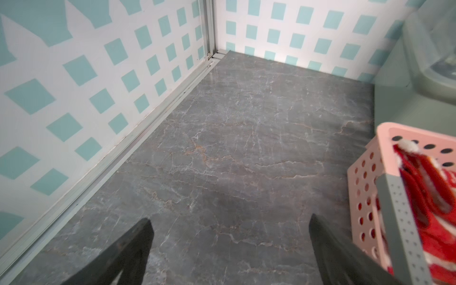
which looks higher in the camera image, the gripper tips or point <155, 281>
The gripper tips
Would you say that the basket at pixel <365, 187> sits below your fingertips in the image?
Nope
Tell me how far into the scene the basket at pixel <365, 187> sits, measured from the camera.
7 inches
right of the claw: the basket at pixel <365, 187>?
Yep
